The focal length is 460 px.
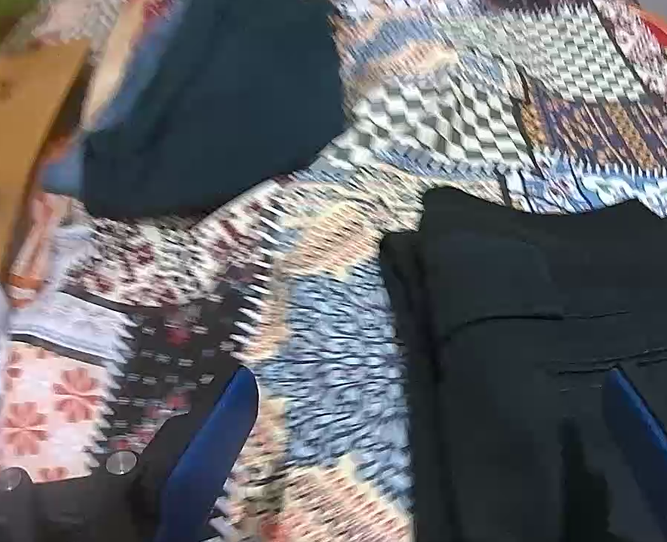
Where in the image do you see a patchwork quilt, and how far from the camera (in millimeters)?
[465, 93], 356 millimeters

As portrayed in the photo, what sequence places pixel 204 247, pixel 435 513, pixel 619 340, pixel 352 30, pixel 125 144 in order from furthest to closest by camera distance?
pixel 352 30
pixel 125 144
pixel 204 247
pixel 619 340
pixel 435 513

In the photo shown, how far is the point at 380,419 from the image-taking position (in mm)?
182

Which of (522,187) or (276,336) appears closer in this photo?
(276,336)

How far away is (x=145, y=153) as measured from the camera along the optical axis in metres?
0.376

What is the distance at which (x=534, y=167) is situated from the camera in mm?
327

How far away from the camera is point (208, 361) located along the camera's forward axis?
0.250m

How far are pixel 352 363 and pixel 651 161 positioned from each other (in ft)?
1.235

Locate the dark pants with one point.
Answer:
(583, 360)

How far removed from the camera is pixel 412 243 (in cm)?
23.5

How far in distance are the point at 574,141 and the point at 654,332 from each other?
0.857 ft

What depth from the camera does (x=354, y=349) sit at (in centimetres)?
21.1

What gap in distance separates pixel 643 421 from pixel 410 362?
0.124m

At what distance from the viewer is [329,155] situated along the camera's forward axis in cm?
32.5

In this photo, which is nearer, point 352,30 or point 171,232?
point 171,232

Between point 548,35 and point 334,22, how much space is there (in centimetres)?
29.6

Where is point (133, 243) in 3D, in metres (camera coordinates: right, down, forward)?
(-0.172, -0.021, 0.363)

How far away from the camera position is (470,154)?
1.085ft

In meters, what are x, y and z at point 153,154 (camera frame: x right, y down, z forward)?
(-0.166, -0.100, 0.379)
